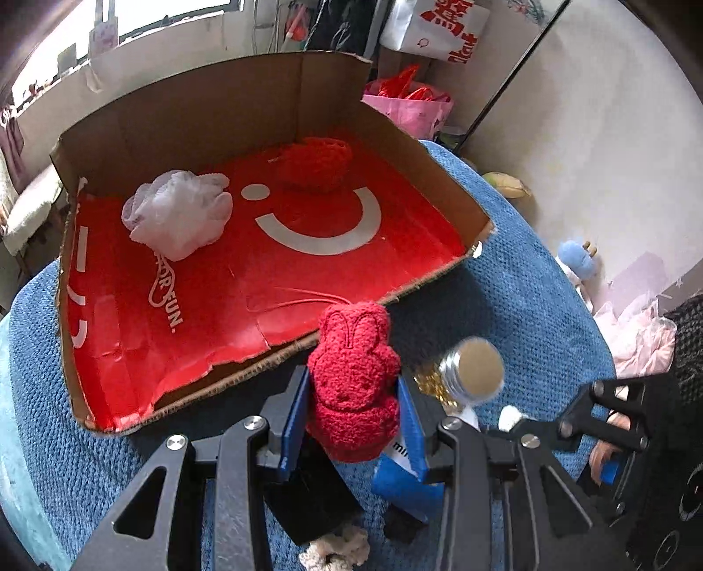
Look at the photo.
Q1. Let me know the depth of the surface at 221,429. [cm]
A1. 16.2

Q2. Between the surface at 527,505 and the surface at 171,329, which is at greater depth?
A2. surface at 171,329

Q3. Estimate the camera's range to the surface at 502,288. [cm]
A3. 28.0

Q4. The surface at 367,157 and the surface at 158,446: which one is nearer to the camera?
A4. surface at 158,446

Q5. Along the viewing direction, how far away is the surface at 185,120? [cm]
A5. 19.5

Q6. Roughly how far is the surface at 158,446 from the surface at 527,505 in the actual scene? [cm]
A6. 22.1

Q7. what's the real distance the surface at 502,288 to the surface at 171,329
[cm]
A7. 33.9

